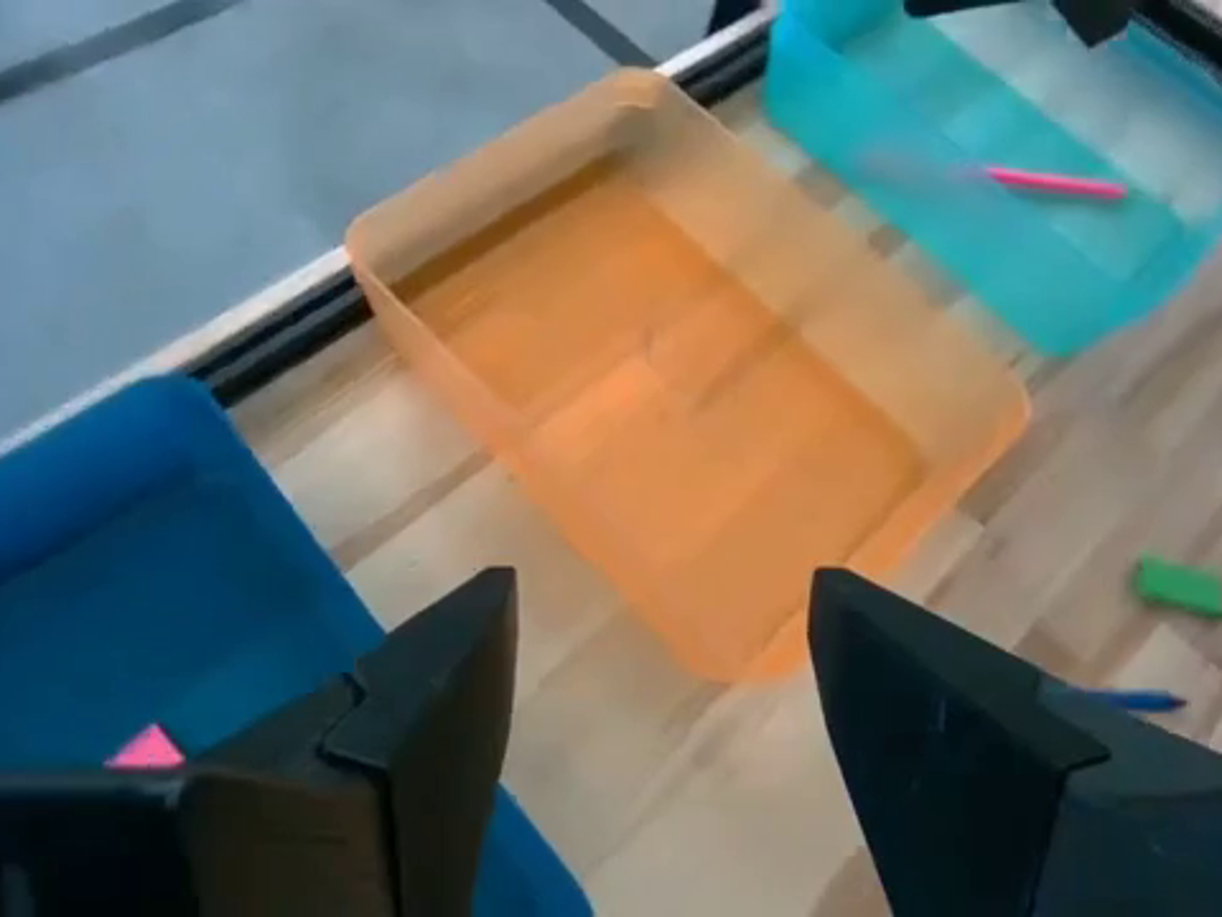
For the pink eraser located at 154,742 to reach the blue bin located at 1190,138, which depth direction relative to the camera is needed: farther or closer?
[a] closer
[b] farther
b
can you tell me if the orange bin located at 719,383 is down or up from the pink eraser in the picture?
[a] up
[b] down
a
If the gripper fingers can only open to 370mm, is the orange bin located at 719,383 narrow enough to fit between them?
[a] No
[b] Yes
b
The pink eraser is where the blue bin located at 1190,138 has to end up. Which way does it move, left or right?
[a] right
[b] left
b
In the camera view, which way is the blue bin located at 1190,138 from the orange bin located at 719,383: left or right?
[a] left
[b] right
b
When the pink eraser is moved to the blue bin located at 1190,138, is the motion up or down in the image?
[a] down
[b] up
b
